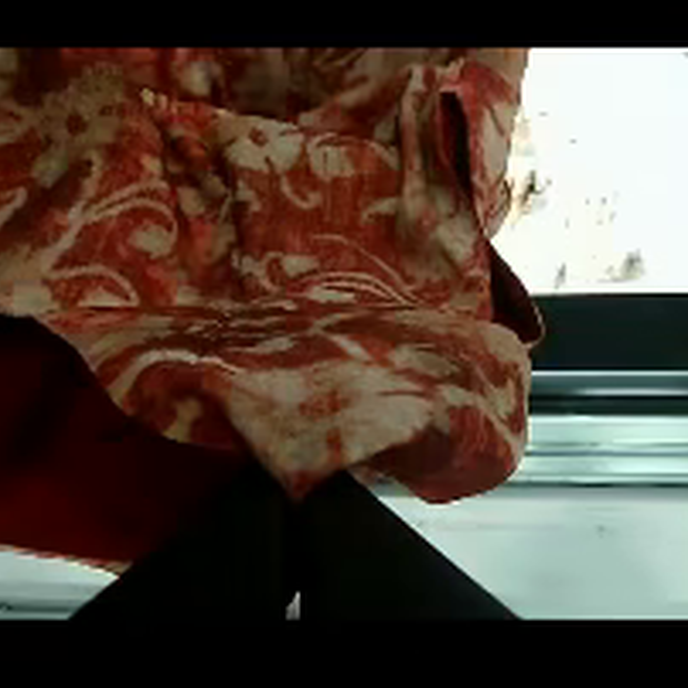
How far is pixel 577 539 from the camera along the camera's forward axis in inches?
17.17

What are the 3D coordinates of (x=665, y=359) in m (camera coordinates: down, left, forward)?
(0.008, -0.163, 0.411)

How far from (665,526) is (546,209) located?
18.3 centimetres

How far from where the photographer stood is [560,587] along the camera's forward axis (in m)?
0.442

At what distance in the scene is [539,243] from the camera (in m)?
0.400

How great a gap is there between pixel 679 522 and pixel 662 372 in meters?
0.084

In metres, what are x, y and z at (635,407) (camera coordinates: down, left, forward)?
(0.033, -0.151, 0.418)

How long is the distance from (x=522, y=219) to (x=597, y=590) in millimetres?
210

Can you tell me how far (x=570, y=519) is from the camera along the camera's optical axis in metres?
0.434

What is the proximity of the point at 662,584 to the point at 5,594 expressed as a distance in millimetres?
390

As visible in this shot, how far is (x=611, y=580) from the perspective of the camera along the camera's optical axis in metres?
0.439

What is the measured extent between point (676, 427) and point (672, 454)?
15 millimetres

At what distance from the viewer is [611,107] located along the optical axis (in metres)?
0.387

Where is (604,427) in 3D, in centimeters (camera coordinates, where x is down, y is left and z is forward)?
(4.4, -13.7, 42.2)

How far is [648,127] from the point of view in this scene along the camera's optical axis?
0.387 meters

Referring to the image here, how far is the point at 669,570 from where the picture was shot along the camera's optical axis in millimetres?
435

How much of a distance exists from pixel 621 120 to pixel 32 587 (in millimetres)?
425

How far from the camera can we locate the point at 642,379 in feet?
1.359
